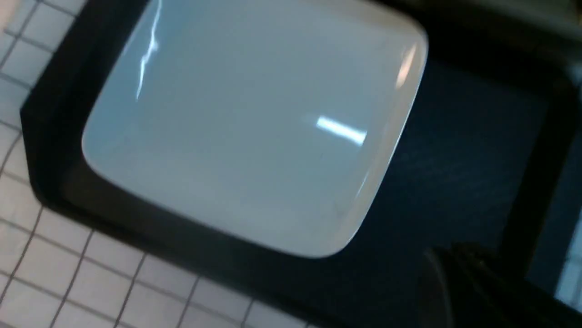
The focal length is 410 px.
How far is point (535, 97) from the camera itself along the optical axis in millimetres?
357

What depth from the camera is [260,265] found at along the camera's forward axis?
338 mm

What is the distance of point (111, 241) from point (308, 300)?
16.8 cm

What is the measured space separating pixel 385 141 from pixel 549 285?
0.16m

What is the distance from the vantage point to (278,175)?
13.52 inches

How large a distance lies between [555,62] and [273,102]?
243 millimetres

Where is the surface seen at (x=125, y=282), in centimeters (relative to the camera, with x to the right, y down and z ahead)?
(-14.1, 9.0, 33.8)

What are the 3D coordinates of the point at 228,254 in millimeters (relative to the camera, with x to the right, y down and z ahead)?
(-58, 68, 339)

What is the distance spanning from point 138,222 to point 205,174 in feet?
0.22

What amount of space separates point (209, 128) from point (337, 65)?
121mm

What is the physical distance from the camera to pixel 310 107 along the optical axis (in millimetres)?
350

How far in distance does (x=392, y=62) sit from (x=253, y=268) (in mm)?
205

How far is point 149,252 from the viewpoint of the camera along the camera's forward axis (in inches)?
13.34

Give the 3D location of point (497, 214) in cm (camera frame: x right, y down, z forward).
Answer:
(16.4, 3.6, 34.3)

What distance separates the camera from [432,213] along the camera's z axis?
13.52 inches

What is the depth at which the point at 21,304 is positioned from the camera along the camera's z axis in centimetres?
33.7

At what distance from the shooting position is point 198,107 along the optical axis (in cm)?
35.0

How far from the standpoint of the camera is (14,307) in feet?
1.10
